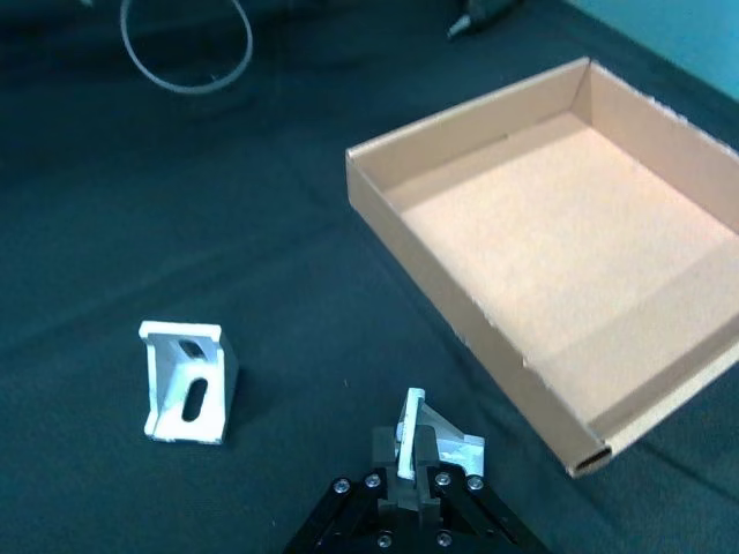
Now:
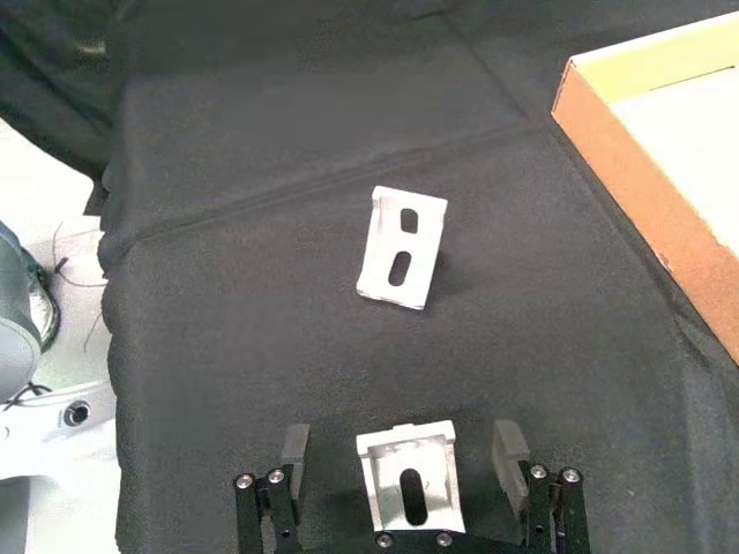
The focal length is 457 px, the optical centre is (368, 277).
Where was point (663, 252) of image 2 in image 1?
[459, 330]
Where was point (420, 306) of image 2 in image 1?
[218, 439]
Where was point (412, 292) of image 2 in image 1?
[207, 426]
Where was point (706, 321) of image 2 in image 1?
[505, 393]
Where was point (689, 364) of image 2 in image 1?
[495, 442]
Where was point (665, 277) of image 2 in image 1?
[465, 354]
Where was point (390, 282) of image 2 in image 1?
[184, 417]
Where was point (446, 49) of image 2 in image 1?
[243, 146]
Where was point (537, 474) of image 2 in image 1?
on the gripper
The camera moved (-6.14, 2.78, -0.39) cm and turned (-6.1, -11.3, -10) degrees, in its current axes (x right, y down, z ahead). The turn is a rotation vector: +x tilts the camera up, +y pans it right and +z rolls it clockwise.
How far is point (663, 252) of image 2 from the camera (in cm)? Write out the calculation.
Match in image 1: (459, 330)
Lens distortion: small
With the camera's turn undone = (459, 330) rotated by (6.1, 11.3, 10) degrees = (549, 307)
Parallax in x = 549 - 663 = -114 px
Pixels from centre = 549 - 368 = 181 px
Depth = (focal length * move right - pixels from centre * move ahead) / parallax = (457 * (-6.14) - 181 * (-0.39)) / (-114) = (-2805.98 - (-70.59)) / (-114) = -2735.39 / (-114) = 24.0 cm
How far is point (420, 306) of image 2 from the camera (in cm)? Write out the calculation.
Match in image 1: (218, 439)
Lens distortion: small
With the camera's turn undone = (218, 439) rotated by (6.1, 11.3, 10) degrees = (296, 361)
Parallax in x = 296 - 420 = -124 px
Pixels from centre = 296 - 368 = -72 px
Depth = (focal length * move right - pixels from centre * move ahead) / parallax = (457 * (-6.14) - (-72) * (-0.39)) / (-124) = (-2805.98 - 28.08) / (-124) = -2834.06 / (-124) = 22.9 cm
